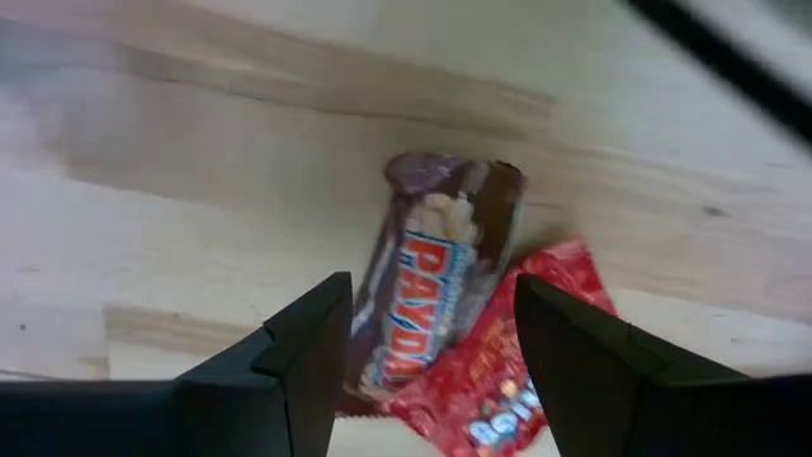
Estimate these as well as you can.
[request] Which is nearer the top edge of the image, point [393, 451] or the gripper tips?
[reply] The gripper tips are closer to the top edge than point [393, 451].
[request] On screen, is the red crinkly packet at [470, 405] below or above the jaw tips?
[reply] The red crinkly packet at [470, 405] appears below the jaw tips in the photo.
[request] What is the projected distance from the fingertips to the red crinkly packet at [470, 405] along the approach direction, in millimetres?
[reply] 19 mm forward.
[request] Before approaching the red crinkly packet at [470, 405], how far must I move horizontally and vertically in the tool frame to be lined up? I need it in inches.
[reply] Aligning the claw with the red crinkly packet at [470, 405] in the gripper's own frame takes 0.5 in right and 2.2 in down.
